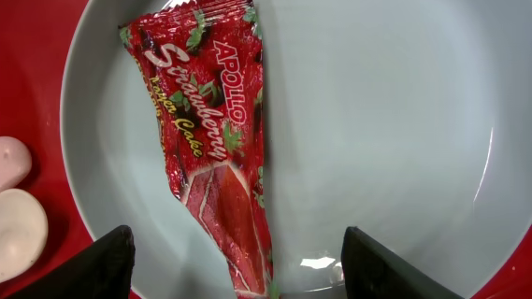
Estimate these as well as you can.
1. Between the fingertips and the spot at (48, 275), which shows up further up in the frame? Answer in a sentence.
The fingertips are further up in the frame.
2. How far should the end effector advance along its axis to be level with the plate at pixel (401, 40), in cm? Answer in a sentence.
Only counting the approach direction, the plate at pixel (401, 40) is forward of the fingertip plane by 5.5 cm.
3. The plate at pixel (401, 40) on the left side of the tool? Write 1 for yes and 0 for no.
0
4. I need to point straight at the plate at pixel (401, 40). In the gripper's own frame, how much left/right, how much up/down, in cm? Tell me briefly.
You'd move 6.7 cm to the right and 5.3 cm up.
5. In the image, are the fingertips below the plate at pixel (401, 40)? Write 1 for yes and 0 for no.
1.
